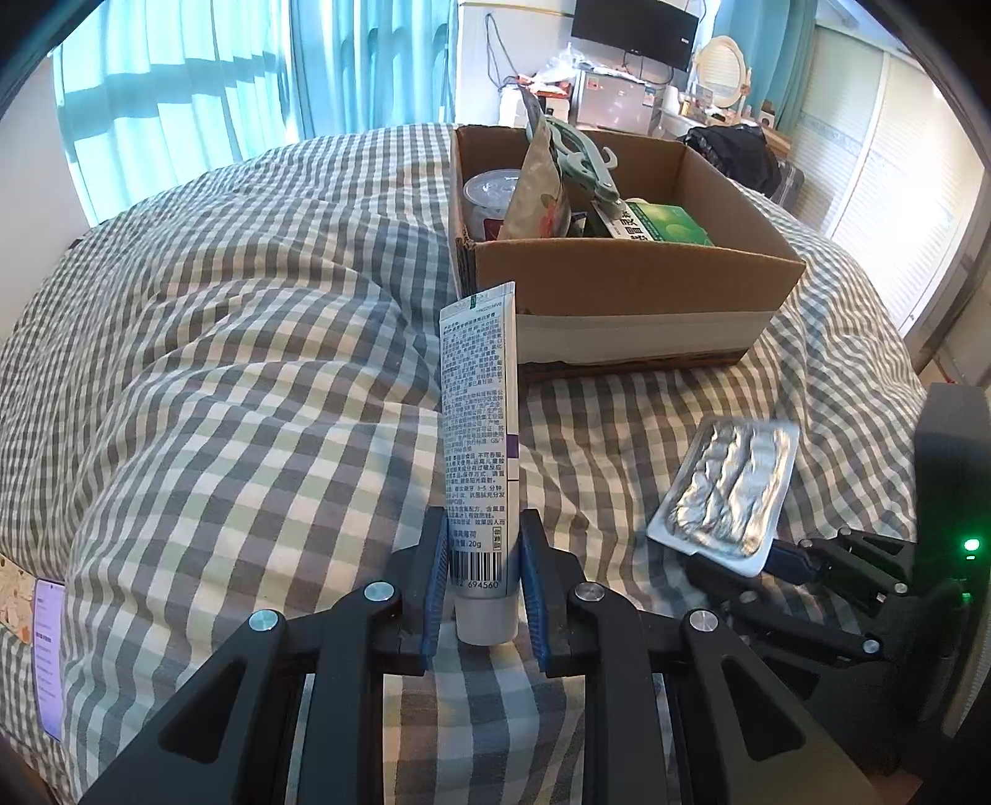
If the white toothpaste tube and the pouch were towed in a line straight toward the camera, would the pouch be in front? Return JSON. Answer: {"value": "no"}
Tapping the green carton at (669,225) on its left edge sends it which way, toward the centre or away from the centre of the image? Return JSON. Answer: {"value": "away from the centre"}
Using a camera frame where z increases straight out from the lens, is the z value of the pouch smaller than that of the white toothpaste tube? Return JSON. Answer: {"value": "no"}
